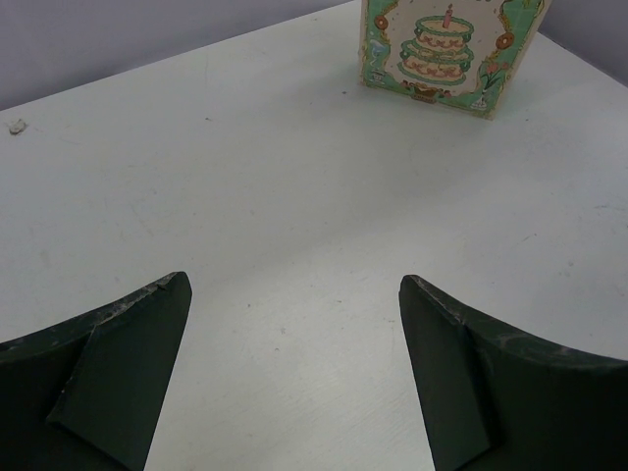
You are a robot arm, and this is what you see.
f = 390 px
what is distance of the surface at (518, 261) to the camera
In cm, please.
around 43.1 centimetres
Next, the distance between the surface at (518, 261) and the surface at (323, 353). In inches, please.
around 9.6 inches
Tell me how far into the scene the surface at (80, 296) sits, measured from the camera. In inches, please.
around 16.0 inches
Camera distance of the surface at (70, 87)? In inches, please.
around 23.5 inches
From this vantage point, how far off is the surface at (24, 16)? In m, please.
around 0.503 metres
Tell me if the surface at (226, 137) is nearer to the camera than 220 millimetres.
nope
